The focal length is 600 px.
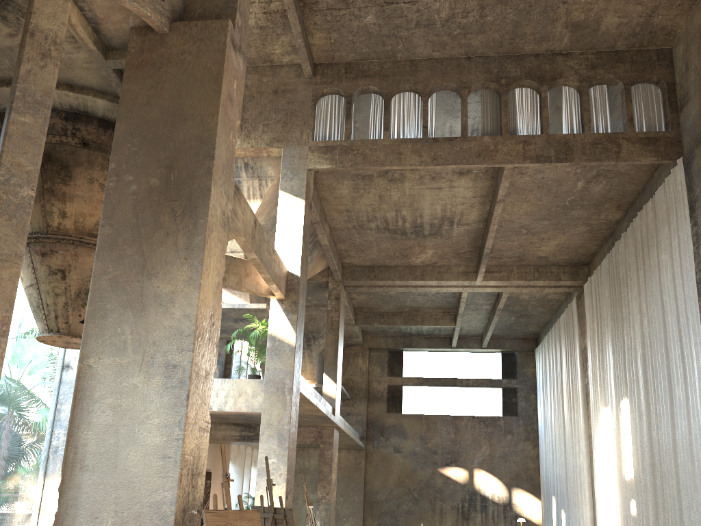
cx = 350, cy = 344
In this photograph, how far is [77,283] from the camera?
27.0 feet

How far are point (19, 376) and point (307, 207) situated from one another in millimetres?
47573

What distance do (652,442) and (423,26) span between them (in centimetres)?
1051

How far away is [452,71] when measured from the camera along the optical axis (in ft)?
45.0

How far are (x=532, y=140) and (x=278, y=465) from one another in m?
8.77

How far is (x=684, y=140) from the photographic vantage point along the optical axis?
41.0ft

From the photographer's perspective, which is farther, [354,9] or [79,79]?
[354,9]

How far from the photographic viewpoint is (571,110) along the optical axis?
13494 millimetres

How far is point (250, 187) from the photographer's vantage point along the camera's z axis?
1448cm

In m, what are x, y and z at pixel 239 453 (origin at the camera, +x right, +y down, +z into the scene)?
(-4.37, 4.29, 23.63)

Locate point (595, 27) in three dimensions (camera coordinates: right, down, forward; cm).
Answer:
(521, -673, 1276)

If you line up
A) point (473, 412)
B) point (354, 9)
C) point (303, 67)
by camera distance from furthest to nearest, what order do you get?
point (473, 412)
point (303, 67)
point (354, 9)

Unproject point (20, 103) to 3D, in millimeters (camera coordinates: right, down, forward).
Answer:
(-2976, -2178, 5432)

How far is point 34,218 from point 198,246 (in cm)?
372

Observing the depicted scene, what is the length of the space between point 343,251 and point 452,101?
18.5 feet

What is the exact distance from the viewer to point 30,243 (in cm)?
811

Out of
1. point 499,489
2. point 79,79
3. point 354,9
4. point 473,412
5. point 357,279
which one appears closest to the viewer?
point 79,79

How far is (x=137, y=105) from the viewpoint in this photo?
6.15 m

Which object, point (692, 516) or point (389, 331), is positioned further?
point (389, 331)

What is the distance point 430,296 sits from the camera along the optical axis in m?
23.4

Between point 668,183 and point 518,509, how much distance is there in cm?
1782

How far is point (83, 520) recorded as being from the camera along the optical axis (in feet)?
16.9

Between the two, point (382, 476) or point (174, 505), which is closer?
point (174, 505)
